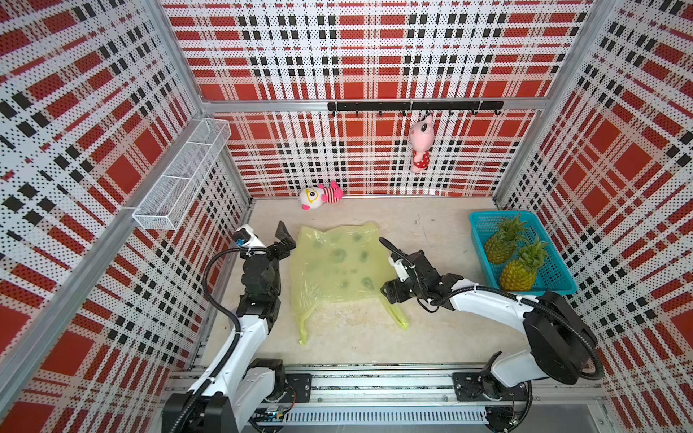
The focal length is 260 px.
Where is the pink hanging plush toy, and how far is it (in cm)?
(421, 135), 92.3 cm
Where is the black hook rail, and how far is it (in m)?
(379, 107), 0.899 m
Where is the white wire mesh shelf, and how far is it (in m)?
(164, 205), 0.702 m
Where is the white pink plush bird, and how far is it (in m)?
(310, 198), 1.142 m
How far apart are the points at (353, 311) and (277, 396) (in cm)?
32.2
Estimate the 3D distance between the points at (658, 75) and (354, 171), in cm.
92.3
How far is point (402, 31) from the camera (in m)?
0.76
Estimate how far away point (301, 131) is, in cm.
101.7
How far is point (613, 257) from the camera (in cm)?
71.3
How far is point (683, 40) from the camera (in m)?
0.55
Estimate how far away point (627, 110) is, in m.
0.67
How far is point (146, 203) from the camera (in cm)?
65.2
